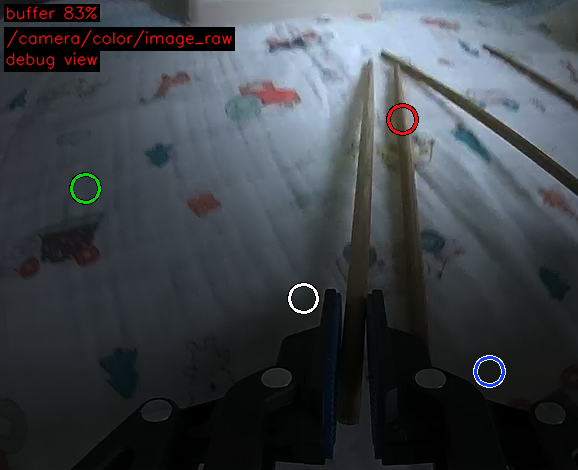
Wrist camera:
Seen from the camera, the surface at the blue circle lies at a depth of 12.3 centimeters.
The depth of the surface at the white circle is 14.3 centimeters.
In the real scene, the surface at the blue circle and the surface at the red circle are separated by 14.5 centimeters, point to point.
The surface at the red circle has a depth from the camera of 20.7 centimeters.
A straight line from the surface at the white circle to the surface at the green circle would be 11.9 centimeters long.
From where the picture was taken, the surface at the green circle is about 17.3 centimeters away.
